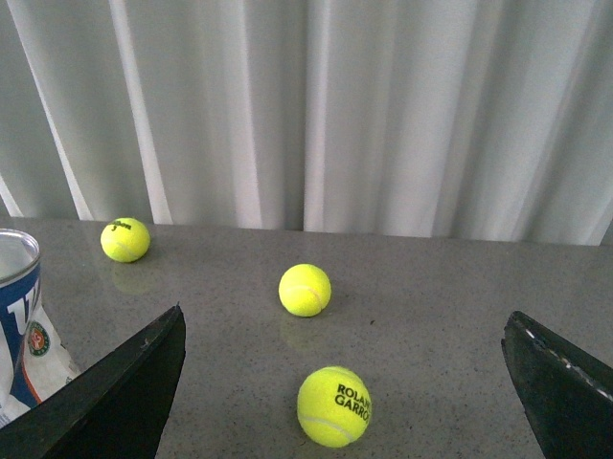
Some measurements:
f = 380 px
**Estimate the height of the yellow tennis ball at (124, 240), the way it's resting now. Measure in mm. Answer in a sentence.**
The yellow tennis ball at (124, 240) stands 65 mm high.

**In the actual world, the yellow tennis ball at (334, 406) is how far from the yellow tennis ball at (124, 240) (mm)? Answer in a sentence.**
Measured point to point, the yellow tennis ball at (334, 406) and the yellow tennis ball at (124, 240) are 402 mm apart.

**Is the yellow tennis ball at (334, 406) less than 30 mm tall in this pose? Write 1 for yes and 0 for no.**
0

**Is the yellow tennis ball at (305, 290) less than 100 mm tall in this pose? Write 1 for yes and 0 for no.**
1

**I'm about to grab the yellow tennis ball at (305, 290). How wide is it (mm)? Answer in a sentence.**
To grasp the yellow tennis ball at (305, 290), the gripper must open about 65 mm.

